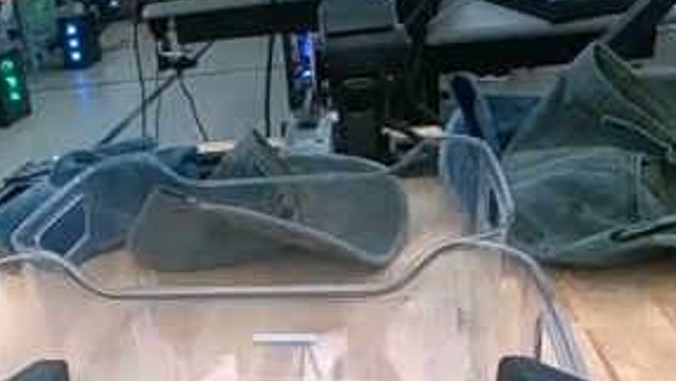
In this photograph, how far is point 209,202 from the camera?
0.58 metres

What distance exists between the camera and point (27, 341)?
1.602 feet

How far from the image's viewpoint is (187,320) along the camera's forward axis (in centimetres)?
50.5

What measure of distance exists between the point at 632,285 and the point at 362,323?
174 millimetres

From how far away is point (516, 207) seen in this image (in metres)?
0.59

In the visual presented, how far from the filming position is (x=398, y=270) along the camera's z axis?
56.1cm

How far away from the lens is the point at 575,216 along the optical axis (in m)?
0.58

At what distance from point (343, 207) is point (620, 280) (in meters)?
0.21

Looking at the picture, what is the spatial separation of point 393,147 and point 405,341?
0.35 meters

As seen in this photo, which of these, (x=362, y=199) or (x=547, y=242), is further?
(x=362, y=199)

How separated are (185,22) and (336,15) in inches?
21.27

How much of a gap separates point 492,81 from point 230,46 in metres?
0.44

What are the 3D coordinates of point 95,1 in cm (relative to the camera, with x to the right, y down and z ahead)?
(-156.7, -122.6, 485.1)

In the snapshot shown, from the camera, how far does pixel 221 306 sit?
52.5cm

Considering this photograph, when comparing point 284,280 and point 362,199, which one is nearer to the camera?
point 284,280

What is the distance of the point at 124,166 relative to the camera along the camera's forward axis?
0.61 meters

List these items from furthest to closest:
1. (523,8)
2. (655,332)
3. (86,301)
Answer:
1. (523,8)
2. (86,301)
3. (655,332)

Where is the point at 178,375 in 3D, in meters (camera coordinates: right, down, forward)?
(-0.095, 0.110, 0.444)

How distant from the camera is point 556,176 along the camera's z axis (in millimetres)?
600

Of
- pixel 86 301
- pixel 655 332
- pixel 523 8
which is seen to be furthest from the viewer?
pixel 523 8

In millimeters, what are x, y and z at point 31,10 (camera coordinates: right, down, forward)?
(-1951, -1156, 4719)

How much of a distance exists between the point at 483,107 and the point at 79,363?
0.42 meters
